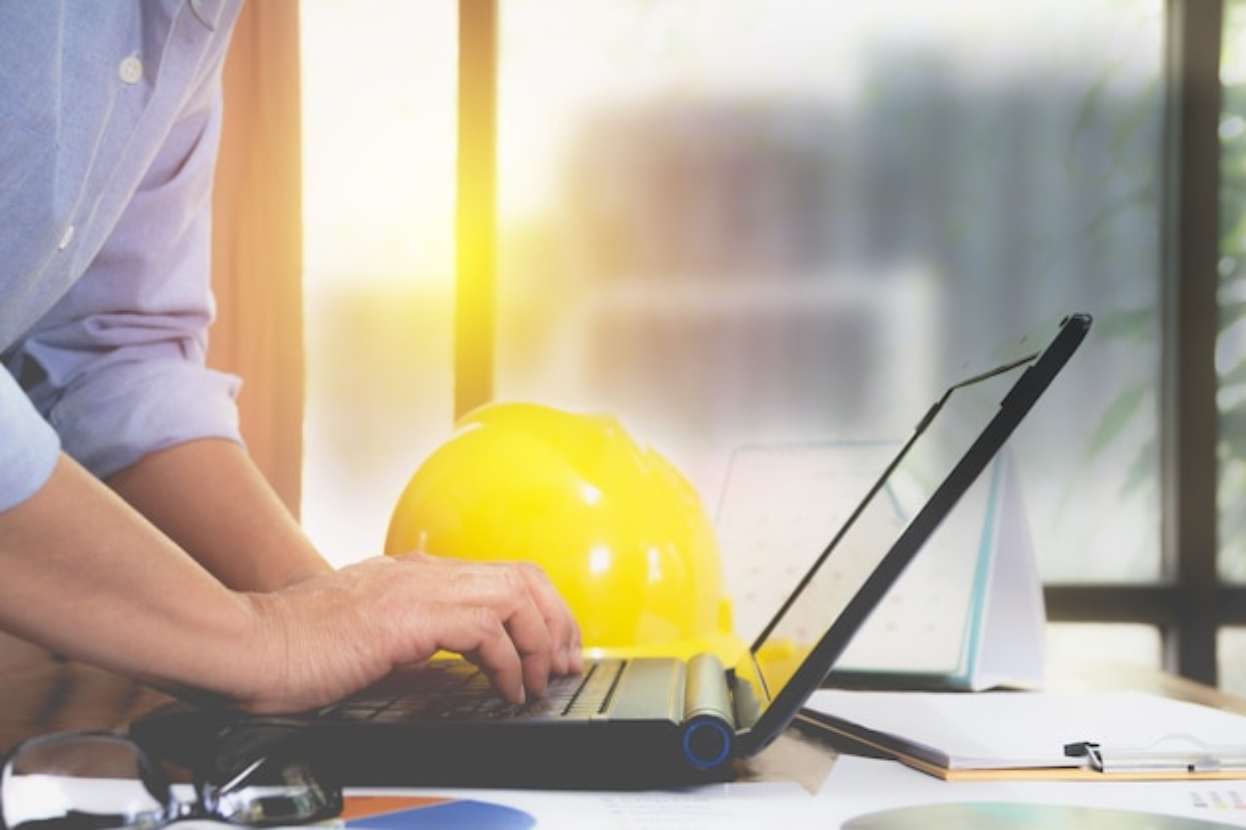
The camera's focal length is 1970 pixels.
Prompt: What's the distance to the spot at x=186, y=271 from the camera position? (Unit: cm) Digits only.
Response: 125.2

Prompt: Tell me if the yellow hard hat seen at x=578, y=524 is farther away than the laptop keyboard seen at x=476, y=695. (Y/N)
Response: Y

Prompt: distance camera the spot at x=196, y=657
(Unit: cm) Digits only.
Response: 86.5

